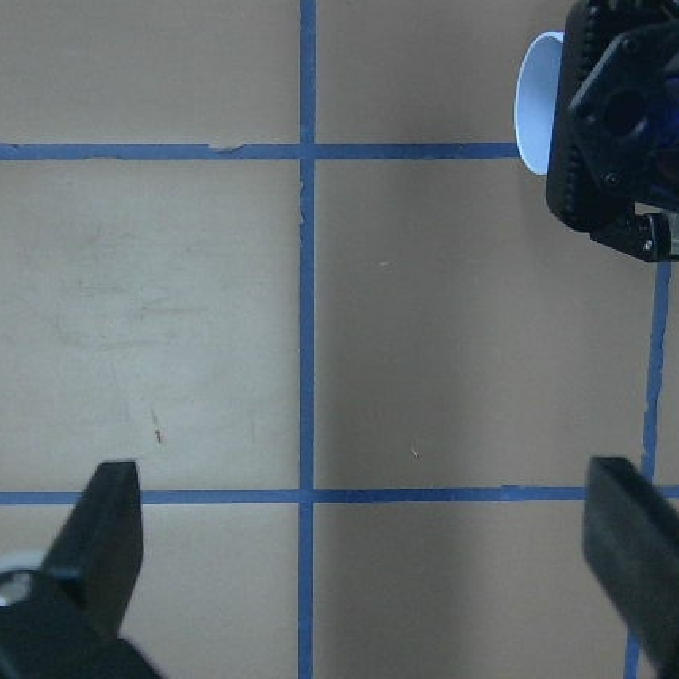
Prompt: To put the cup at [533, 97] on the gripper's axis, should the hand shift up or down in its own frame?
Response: up

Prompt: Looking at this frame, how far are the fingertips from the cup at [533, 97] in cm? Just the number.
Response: 33.9

